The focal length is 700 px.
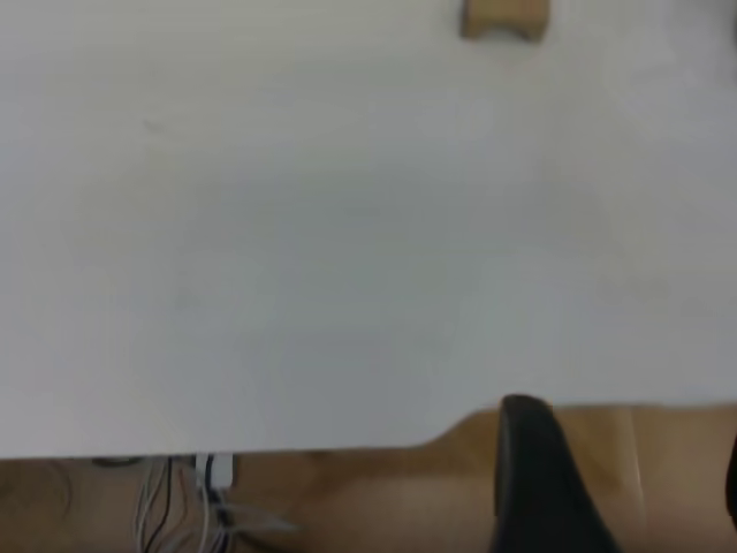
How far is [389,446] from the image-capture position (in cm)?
46.6

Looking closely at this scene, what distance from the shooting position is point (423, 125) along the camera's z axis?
0.531 m

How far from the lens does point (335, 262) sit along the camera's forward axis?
50.0 cm

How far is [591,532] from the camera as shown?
8.4cm

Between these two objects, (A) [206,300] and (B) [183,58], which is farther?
(B) [183,58]

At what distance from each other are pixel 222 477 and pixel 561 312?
3.436ft

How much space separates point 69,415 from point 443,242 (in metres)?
0.278

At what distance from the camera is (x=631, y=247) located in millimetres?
508

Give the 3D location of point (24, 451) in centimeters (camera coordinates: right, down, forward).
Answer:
(-22.6, 10.7, 45.9)

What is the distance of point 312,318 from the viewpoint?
19.21 inches

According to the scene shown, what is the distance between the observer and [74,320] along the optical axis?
1.586 feet

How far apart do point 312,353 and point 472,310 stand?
0.115 metres

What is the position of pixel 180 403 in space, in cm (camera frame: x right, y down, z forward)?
(-13.0, 7.9, 47.0)

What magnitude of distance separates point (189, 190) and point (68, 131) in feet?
0.333

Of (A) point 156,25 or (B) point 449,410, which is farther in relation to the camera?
(A) point 156,25

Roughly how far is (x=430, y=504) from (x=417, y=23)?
102.1 centimetres

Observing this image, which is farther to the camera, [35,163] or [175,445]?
[35,163]

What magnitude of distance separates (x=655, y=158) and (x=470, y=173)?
138 millimetres

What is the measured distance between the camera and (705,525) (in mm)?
1369

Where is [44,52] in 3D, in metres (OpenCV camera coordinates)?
(-0.252, -0.177, 0.540)

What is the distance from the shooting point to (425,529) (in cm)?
134.7
